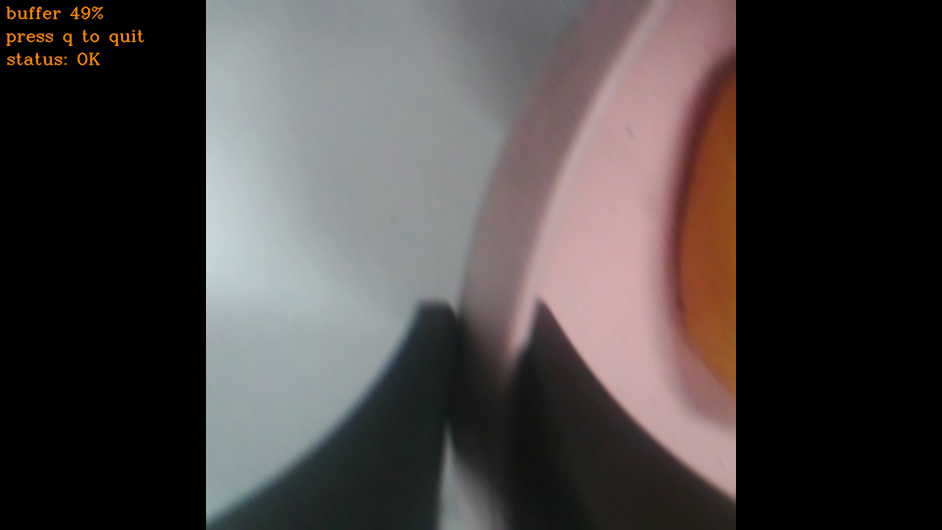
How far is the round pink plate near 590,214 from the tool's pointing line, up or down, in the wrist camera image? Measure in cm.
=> Up by 1.4 cm
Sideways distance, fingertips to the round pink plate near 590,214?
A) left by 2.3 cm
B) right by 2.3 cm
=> B
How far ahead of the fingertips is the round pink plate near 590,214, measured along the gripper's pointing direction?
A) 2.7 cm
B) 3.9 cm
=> A
